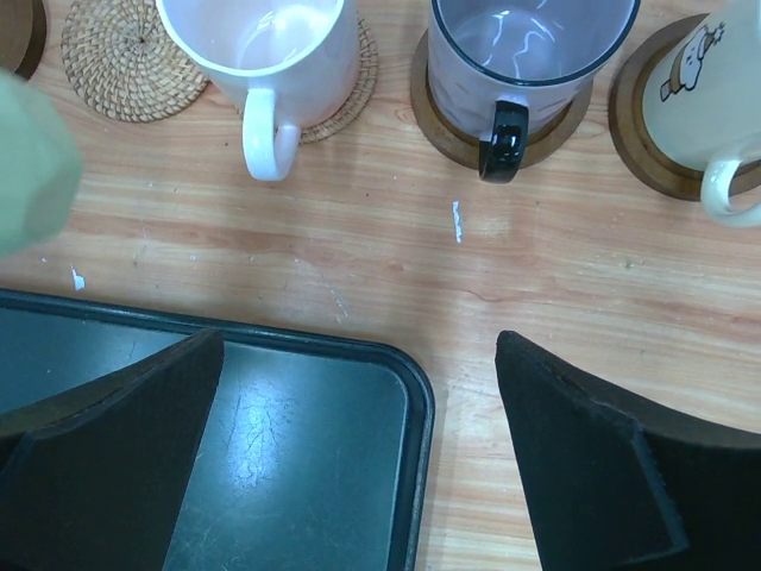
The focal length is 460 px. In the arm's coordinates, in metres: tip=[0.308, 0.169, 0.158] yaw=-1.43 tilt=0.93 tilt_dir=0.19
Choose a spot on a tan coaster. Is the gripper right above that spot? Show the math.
Tan coaster: pixel (453, 143)
Going straight down, the gripper lands at: (381, 327)
Gap right in the image: about 0.044 m
Gap up in the image: about 0.111 m
Image right, in the arm's axes = (cos(yaw), sin(yaw)) = (cos(-1.43), sin(-1.43)) = (0.140, -0.990)
Image up, in the arm's axes = (-sin(yaw), cos(yaw)) = (0.990, 0.140)
Move = gap right * image right + gap up * image up = 0.044 * (0.140, -0.990) + 0.111 * (0.990, 0.140) = (0.116, -0.028) m
New position = tip + move = (0.308, 0.169) + (0.116, -0.028) = (0.424, 0.141) m
Distance to move = sqrt(0.116^2 + (-0.028)^2) = 0.119 m
Lined up (within 0.02 m)? 0.119 >= 0.02, so no
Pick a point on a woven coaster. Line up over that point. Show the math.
Woven coaster: pixel (125, 66)
Going straight down, the gripper lands at: (381, 327)
Gap right in the image: about -0.168 m
Gap up in the image: about 0.171 m
Image right, in the arm's axes = (cos(yaw), sin(yaw)) = (cos(-1.43), sin(-1.43)) = (0.140, -0.990)
Image up, in the arm's axes = (-sin(yaw), cos(yaw)) = (0.990, 0.140)
Move = gap right * image right + gap up * image up = -0.168 * (0.140, -0.990) + 0.171 * (0.990, 0.140) = (0.146, 0.190) m
New position = tip + move = (0.308, 0.169) + (0.146, 0.190) = (0.454, 0.359) m
Distance to move = sqrt(0.146^2 + 0.190^2) = 0.240 m
Lined up before moving (within 0.02 m)? 0.240 >= 0.02, so no
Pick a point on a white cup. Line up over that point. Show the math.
White cup: pixel (246, 38)
Going straight down, the gripper lands at: (381, 327)
Gap right in the image: about -0.083 m
Gap up in the image: about 0.181 m
Image right, in the arm's axes = (cos(yaw), sin(yaw)) = (cos(-1.43), sin(-1.43)) = (0.140, -0.990)
Image up, in the arm's axes = (-sin(yaw), cos(yaw)) = (0.990, 0.140)
Move = gap right * image right + gap up * image up = -0.083 * (0.140, -0.990) + 0.181 * (0.990, 0.140) = (0.168, 0.108) m
New position = tip + move = (0.308, 0.169) + (0.168, 0.108) = (0.476, 0.277) m
Distance to move = sqrt(0.168^2 + 0.108^2) = 0.200 m
Lined up before moving (within 0.02 m)? 0.200 >= 0.02, so no
